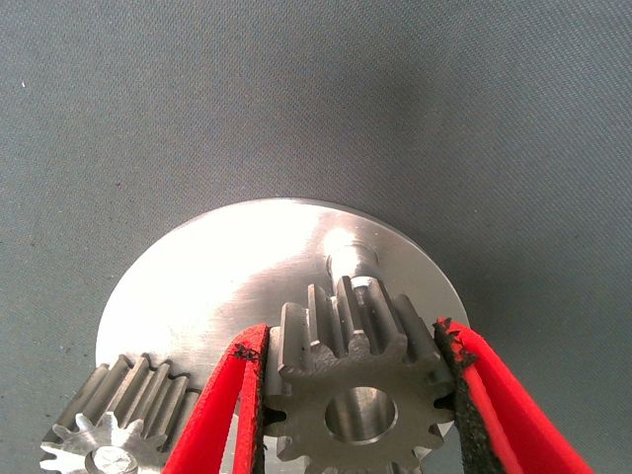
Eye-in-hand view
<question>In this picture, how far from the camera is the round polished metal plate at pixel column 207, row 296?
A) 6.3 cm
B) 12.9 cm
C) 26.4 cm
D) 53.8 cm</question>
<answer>B</answer>
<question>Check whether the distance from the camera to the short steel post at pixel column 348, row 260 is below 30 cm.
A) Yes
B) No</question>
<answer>A</answer>
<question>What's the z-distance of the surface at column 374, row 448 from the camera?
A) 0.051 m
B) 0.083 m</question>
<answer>B</answer>
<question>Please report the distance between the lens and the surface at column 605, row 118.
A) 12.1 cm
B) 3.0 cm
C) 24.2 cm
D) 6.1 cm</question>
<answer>A</answer>
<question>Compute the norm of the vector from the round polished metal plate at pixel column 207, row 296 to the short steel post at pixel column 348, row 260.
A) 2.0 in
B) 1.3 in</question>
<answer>A</answer>
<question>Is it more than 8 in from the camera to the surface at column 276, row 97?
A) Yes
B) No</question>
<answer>B</answer>
